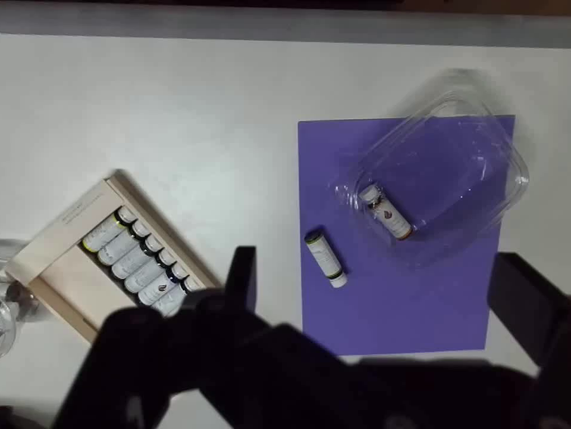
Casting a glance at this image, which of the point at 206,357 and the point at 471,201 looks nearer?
the point at 206,357

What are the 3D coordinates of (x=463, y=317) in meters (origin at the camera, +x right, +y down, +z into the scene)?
(0.251, 0.145, 0.610)

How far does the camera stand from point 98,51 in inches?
19.48

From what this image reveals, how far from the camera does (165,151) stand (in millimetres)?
531

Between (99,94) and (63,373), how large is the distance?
1.323 ft

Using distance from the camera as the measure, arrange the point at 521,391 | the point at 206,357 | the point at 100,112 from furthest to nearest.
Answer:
the point at 100,112, the point at 206,357, the point at 521,391

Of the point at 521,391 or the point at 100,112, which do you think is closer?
the point at 521,391

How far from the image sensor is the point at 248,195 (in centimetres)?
54.9

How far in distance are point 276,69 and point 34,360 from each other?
1.727 ft

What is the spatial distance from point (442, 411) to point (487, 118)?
509 mm

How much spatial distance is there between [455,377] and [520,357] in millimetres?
648

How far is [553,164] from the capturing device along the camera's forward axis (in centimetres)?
53.9

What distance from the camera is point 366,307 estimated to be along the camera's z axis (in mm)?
603

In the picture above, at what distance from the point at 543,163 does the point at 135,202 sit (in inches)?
20.10

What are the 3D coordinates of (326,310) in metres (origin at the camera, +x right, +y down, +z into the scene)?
(0.057, 0.134, 0.605)

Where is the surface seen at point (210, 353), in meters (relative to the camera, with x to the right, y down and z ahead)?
(-0.020, 0.036, 0.114)

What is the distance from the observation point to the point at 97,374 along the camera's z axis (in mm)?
89

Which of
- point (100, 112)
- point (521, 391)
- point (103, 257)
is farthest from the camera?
point (103, 257)

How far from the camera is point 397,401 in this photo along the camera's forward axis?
7.4 cm

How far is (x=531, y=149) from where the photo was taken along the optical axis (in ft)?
1.75

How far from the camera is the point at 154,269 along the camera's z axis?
0.58 metres

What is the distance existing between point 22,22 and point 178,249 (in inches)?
12.12

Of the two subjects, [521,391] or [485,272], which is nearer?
[521,391]
